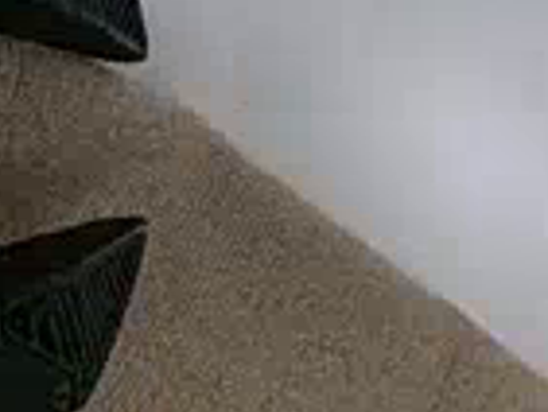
**So how far away from us is the spot at pixel (211,386) in this picture? Answer in a sentence.**
The spot at pixel (211,386) appears at a camera distance of 23.1 centimeters.

**So which is further, the spot at pixel (180,351) or the spot at pixel (297,130)? Answer in a sentence.**
Of the spot at pixel (180,351) and the spot at pixel (297,130), the one farther from the camera is the spot at pixel (297,130).

**Tell me the distance from the viewpoint to the spot at pixel (192,363). Answer in a sentence.**
From the lens, the spot at pixel (192,363) is about 22.7 centimeters away.

**Of the spot at pixel (211,145) and the spot at pixel (503,309), which has the smaller depth? Answer in a sentence.**
For the spot at pixel (211,145) versus the spot at pixel (503,309), closer to the camera is the spot at pixel (211,145).

**At what distance from the camera does the spot at pixel (223,402) appear? Answer in a sentence.**
From the viewpoint of this photo, the spot at pixel (223,402) is 23.4 centimeters away.

